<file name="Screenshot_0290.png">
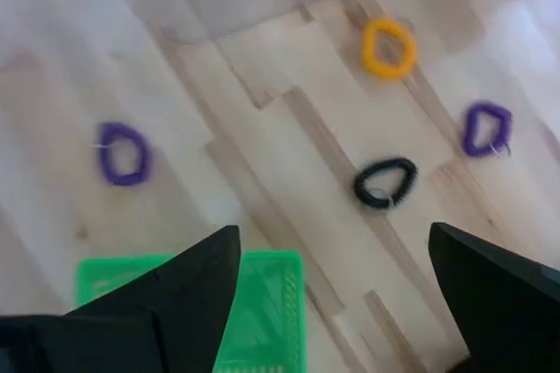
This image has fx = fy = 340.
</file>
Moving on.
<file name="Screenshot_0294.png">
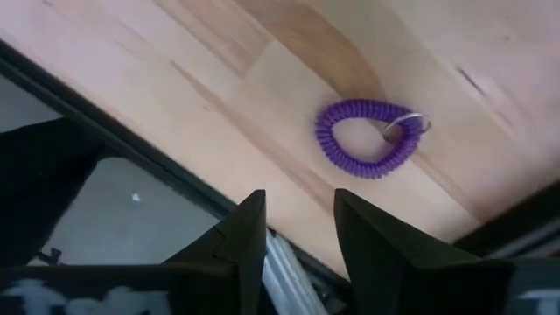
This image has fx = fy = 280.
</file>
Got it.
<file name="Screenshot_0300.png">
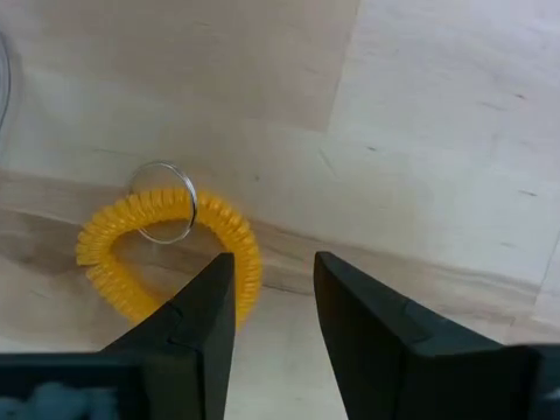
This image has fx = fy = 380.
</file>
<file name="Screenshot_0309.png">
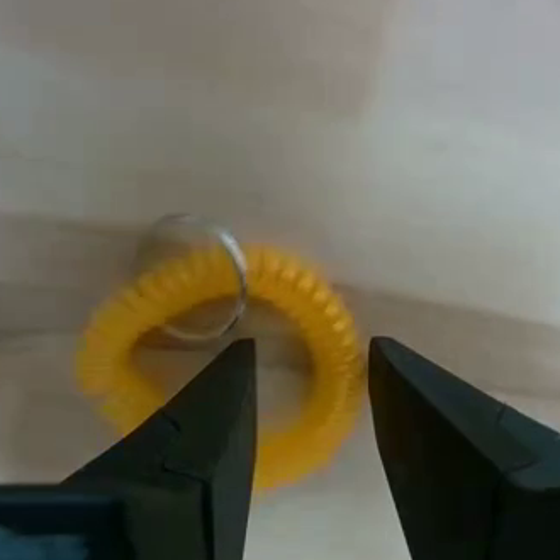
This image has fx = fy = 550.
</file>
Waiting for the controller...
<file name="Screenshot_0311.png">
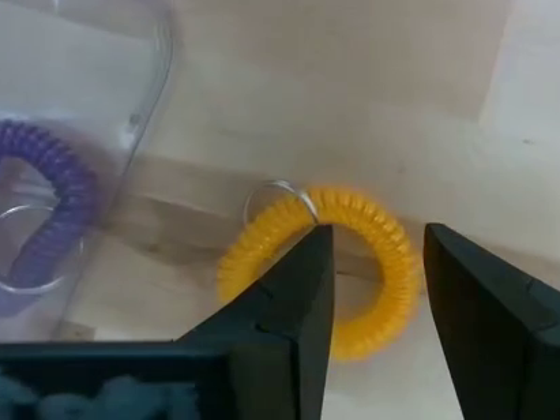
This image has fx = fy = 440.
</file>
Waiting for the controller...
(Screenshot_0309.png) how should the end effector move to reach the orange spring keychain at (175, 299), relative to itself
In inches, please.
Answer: It needs 1 inch to the left, 1 inch up and 0 inches forward.
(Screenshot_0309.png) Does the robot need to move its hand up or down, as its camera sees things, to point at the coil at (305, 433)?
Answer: In the picture, down.
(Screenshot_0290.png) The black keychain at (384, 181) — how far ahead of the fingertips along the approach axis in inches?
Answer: 7 inches ahead.
